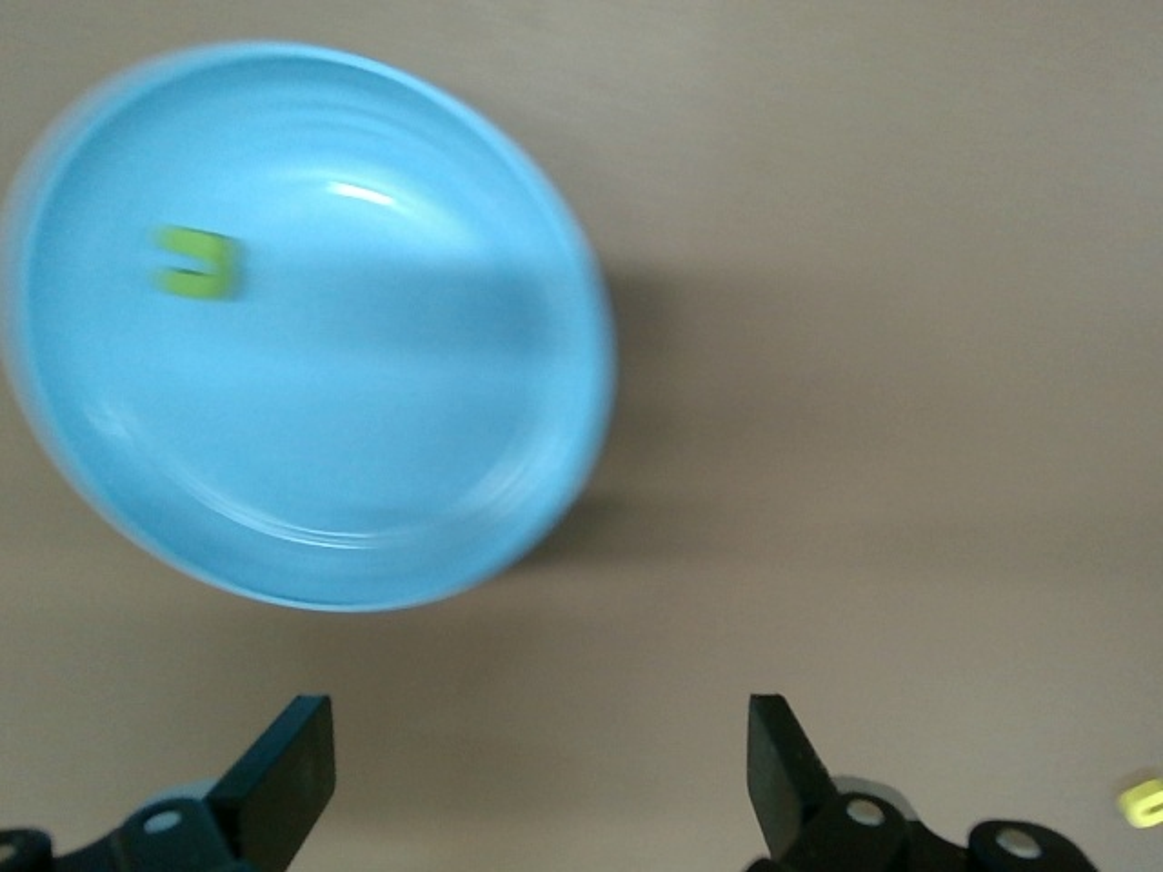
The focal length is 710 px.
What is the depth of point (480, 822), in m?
0.357
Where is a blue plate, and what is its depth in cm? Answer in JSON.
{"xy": [309, 331], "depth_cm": 25.9}
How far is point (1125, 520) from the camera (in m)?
0.316
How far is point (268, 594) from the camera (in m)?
0.274
